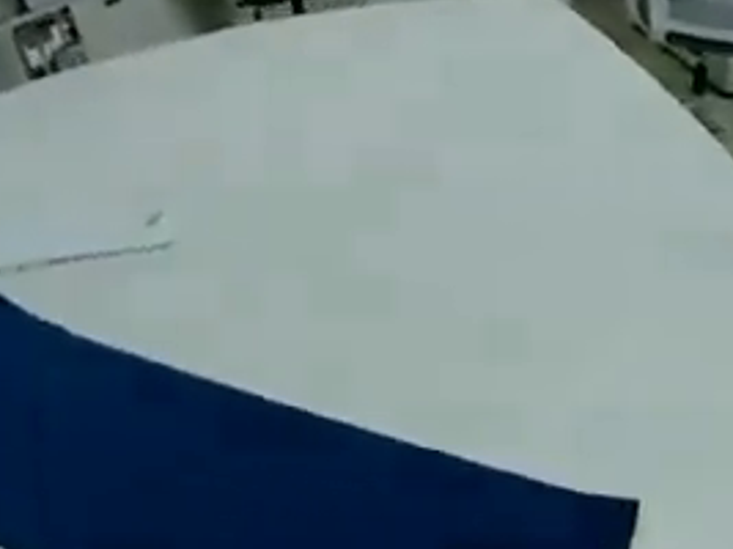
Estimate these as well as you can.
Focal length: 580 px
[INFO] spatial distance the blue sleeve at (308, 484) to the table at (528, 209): 0.24 m
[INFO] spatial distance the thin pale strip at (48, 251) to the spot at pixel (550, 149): 0.42 m
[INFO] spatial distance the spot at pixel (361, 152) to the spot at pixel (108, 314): 0.24 m
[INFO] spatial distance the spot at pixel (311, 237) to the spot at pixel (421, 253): 0.08 m
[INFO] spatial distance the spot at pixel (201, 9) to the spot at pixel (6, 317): 2.48 m
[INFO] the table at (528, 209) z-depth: 0.39 m
